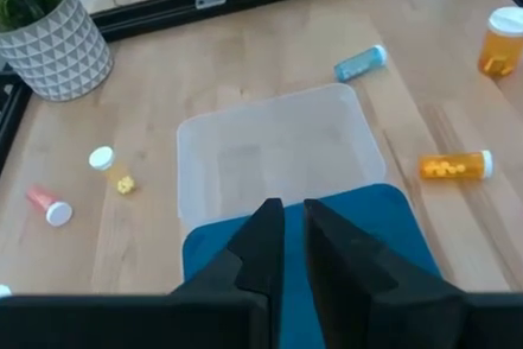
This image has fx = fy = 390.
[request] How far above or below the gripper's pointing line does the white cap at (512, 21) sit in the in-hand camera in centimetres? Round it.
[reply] up: 5 centimeters
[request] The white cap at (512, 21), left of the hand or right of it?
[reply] right
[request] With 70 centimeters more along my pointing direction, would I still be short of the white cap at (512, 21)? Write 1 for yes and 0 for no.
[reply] 0
